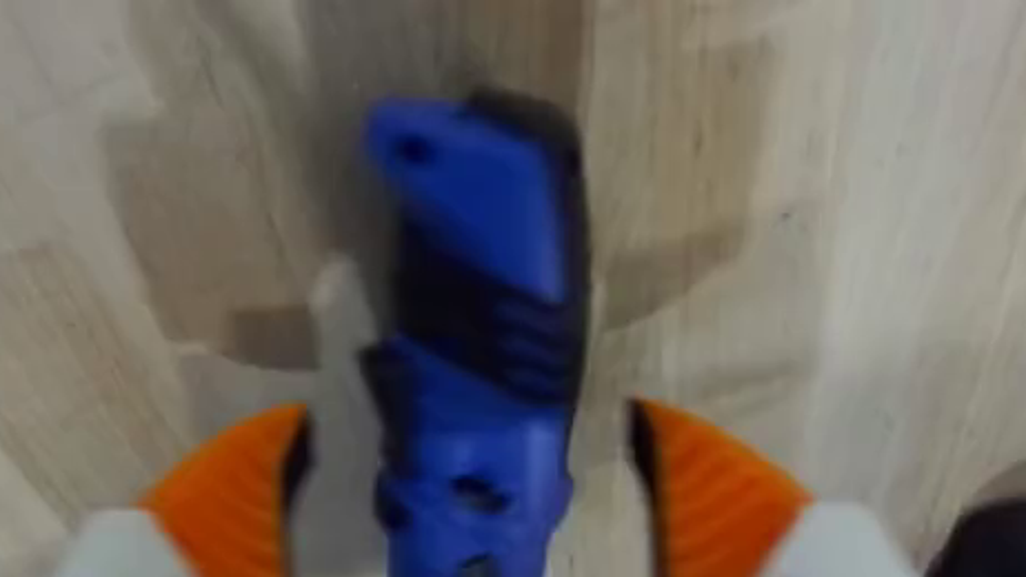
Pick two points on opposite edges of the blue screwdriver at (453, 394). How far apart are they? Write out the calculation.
Real size: about 4.9 cm
Edge pixels: (372, 392), (577, 399)
Size in the image = sqrt((577 - 372)^2 + (399 - 392)^2) = 205 px
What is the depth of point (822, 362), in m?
0.255
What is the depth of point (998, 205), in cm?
22.6
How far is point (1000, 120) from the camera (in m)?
0.209
